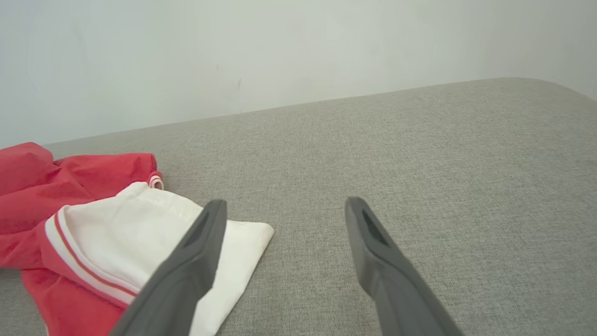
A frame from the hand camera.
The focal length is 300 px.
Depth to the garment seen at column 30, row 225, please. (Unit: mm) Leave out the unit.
203
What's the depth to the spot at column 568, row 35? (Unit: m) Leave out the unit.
0.544
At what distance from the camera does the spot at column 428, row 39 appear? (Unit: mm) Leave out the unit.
559
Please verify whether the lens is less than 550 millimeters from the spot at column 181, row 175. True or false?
true
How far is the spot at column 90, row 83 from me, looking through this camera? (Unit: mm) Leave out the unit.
611
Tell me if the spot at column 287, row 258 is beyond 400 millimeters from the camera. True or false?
false
